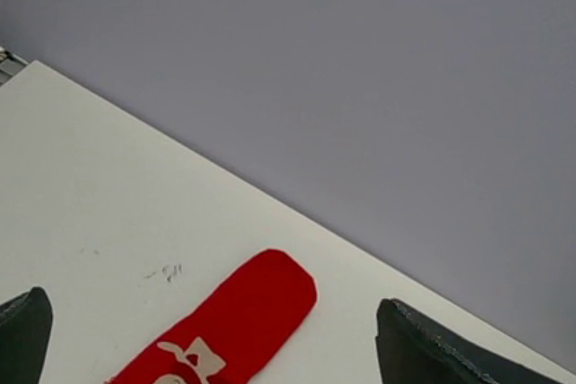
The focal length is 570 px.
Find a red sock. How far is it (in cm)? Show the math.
Location: (186, 378)
Edge pixels: (184, 319), (247, 381)
Size in pixels = sqrt((247 - 184)**2 + (381 - 319)**2) = 88 px
Physical size ~ 7.7 cm
Depth = focal length * physical size / size in pixels = 570 * 7.7 / 88 = 49.9 cm
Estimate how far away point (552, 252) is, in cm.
60.4
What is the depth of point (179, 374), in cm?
46.9
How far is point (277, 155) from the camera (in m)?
0.63
